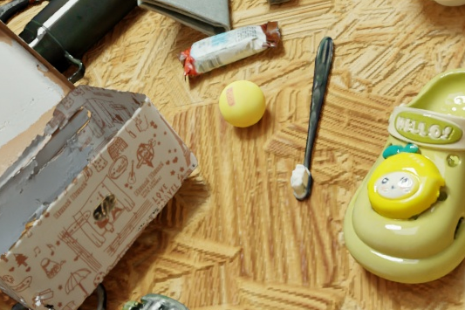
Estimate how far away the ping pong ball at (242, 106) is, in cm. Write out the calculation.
Edges: (242, 79), (242, 128)
Actual size across the view ≈ 4.1 cm
Size in pixels = 128 − 79 = 49 px
Focal length ≈ 800 px
Distance from the camera = focal length × actual size / size in pixels = 800 × 4.1 / 49 = 66.9 cm
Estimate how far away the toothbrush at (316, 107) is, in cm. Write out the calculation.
Edges: (325, 37), (298, 200)
Actual size across the view ≈ 13.8 cm
Size in pixels = √((325 − 298)² + (200 − 37)²) = 165 px
Distance from the camera = focal length × actual size / size in pixels = 800 × 13.8 / 165 = 66.9 cm
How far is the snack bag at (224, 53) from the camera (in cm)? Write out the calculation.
Edges: (181, 63), (279, 28)
Actual size across the view ≈ 9.8 cm
Size in pixels = √((279 − 181)² + (63 − 28)²) = 104 px
Distance from the camera = focal length × actual size / size in pixels = 800 × 9.8 / 104 = 75.4 cm
